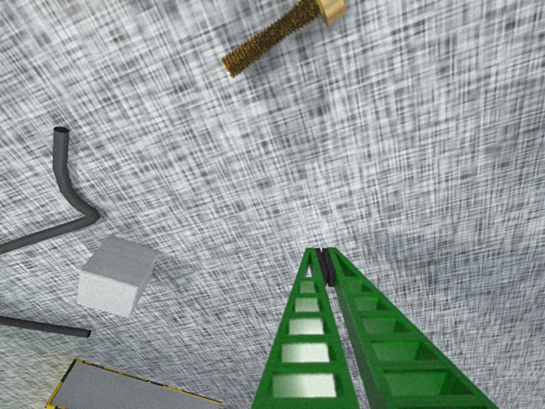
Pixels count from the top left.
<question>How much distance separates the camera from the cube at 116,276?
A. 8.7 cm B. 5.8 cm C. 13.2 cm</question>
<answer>C</answer>
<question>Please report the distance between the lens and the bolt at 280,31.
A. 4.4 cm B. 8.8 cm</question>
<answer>B</answer>
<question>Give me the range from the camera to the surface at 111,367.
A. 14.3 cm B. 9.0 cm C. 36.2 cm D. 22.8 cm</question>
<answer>D</answer>
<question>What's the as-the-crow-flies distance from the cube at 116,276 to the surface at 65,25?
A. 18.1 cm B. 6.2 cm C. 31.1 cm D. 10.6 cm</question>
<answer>D</answer>
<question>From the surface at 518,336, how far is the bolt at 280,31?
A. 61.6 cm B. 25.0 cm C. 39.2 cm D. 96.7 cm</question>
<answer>B</answer>
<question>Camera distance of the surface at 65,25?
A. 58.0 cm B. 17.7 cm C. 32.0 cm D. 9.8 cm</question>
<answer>D</answer>
